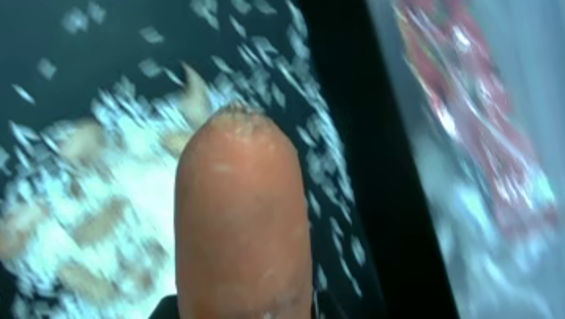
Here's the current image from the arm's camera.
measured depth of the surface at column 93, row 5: 0.21m
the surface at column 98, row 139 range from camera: 0.20m
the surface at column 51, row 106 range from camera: 0.20m
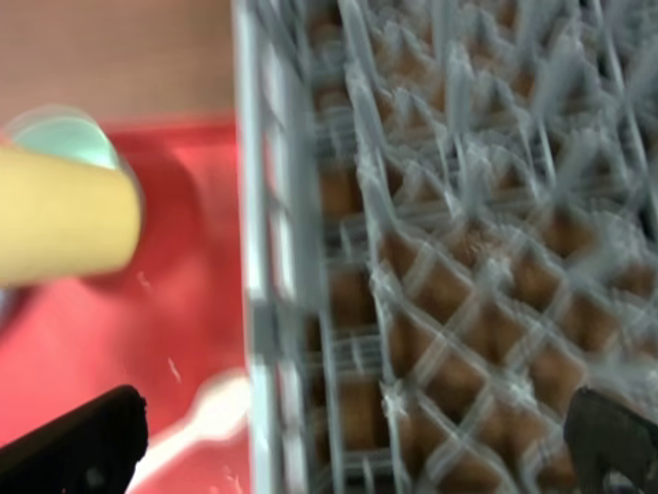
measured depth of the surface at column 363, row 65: 0.29m
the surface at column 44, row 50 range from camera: 0.43m
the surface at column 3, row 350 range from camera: 0.36m
